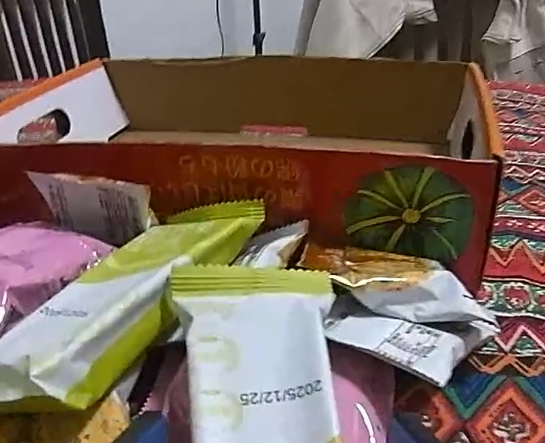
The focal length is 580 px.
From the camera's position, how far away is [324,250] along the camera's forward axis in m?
0.255

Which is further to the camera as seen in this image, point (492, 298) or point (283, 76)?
point (283, 76)

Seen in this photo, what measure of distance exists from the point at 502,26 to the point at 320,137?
2.641ft

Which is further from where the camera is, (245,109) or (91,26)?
(91,26)

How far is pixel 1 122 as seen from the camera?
1.255 feet

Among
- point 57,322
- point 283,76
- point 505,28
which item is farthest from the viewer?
point 505,28

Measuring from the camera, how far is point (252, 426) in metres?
0.154

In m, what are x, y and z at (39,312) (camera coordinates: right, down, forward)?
(-0.084, 0.032, 0.197)

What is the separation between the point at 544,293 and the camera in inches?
10.42

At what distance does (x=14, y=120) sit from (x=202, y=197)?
20.5 centimetres

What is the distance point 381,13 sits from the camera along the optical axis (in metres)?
1.142

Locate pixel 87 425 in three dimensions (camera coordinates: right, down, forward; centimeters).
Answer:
(-6.0, 6.5, 17.3)

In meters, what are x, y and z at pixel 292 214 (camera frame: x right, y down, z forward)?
(0.009, -0.003, 0.269)

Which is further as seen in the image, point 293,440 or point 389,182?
point 389,182

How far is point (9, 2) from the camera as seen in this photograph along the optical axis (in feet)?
3.165

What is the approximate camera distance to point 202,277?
7.84 inches

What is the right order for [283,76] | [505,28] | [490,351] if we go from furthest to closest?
[505,28] → [283,76] → [490,351]

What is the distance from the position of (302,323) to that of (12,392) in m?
0.091

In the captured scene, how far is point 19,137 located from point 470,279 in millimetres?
327

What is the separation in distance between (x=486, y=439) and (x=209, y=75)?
0.385 metres

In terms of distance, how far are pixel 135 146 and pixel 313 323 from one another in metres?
0.141

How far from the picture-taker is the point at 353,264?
23.4 cm

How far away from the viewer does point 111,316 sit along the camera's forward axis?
7.16 inches
